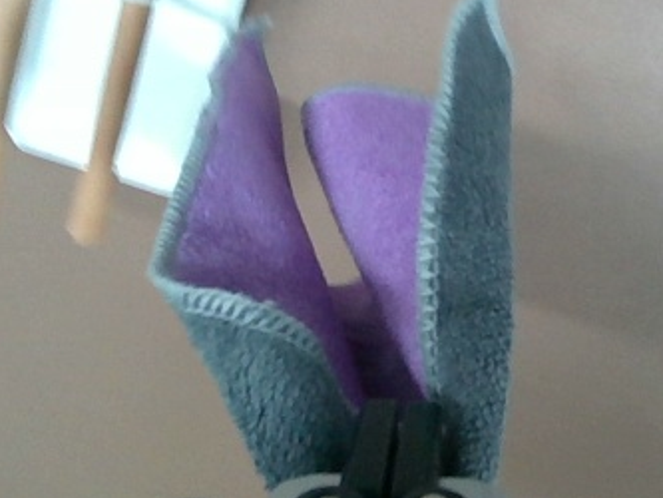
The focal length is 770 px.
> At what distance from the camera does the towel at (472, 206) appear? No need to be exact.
Estimated at 16cm.
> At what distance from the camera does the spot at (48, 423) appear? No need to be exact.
Estimated at 55cm.
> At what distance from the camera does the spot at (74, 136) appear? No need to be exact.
Estimated at 47cm.
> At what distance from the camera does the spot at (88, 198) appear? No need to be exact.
Estimated at 38cm.
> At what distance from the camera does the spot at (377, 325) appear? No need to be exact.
Estimated at 18cm.
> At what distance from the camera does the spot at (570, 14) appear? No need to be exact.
Estimated at 42cm.
